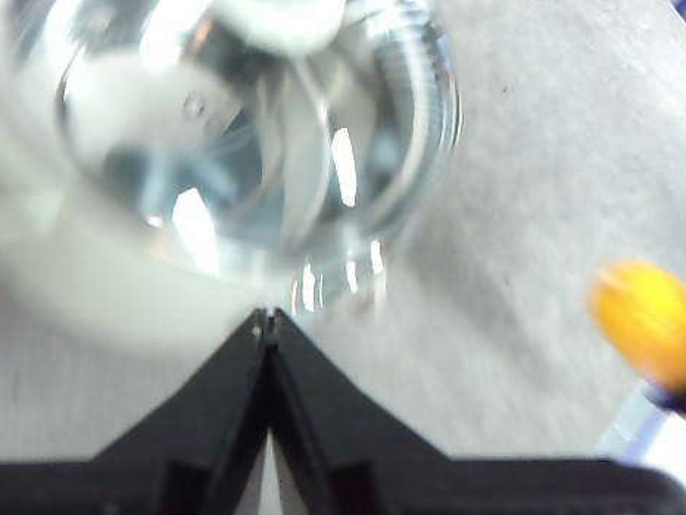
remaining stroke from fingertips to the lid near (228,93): 25.3 centimetres
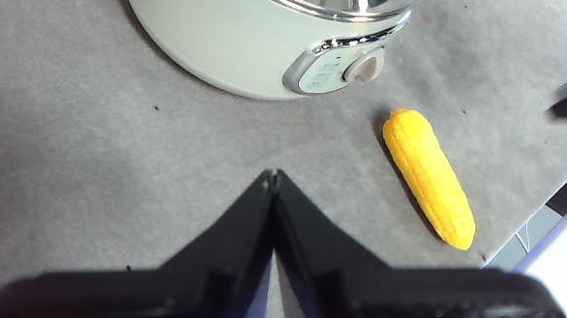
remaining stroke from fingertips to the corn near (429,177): 23.3 centimetres
